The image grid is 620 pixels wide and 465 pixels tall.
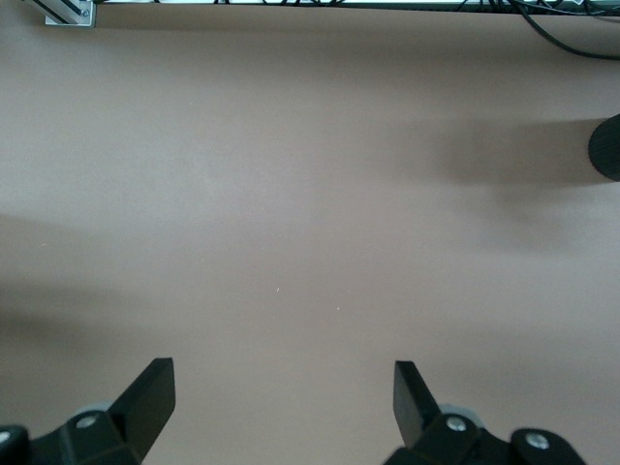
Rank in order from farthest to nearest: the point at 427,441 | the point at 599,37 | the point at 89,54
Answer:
the point at 89,54
the point at 599,37
the point at 427,441

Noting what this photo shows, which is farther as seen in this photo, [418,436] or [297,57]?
[297,57]

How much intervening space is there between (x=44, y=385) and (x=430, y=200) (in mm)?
705

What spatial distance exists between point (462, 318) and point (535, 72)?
386mm

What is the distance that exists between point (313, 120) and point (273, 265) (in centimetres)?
23.6

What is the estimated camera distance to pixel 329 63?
1.911 ft

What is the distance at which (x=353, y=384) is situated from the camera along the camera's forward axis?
58.2cm

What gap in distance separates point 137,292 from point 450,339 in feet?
1.655

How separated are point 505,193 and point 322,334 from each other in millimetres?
352

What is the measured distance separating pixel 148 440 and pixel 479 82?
0.613 m

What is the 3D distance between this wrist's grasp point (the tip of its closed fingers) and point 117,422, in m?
0.070

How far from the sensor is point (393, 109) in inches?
22.62

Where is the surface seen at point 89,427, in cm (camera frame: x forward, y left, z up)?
(10.3, 6.2, -5.4)

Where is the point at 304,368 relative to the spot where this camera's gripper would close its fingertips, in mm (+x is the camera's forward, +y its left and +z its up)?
(425, 1, -152)

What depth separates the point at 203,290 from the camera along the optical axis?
60.2 centimetres

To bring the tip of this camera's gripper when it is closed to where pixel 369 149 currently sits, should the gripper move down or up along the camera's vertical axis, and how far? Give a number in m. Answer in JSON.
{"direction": "up", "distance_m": 0.190}

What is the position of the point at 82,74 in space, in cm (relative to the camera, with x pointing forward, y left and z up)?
(61.7, 38.2, 26.6)

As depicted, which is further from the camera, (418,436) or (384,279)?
(384,279)

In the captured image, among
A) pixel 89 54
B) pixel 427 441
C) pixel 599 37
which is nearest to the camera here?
pixel 427 441

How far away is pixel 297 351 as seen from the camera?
23.20 inches

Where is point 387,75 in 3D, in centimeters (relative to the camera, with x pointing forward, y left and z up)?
(57.5, -11.6, 24.5)

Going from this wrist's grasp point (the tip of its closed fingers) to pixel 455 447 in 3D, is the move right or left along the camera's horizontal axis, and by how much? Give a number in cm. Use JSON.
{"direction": "right", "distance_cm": 4.8}

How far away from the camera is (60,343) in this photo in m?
0.623

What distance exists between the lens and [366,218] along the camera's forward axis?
0.579m

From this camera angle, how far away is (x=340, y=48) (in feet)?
1.905

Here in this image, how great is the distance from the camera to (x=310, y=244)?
1.925 feet
